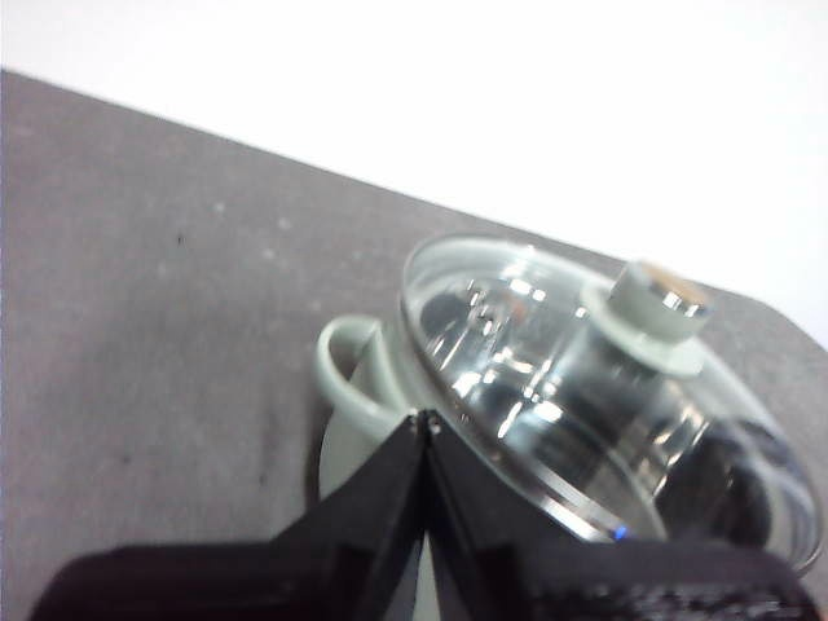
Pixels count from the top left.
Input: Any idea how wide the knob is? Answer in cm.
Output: 4.3
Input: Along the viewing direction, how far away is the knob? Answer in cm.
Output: 27.3
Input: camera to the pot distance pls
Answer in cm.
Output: 29.4
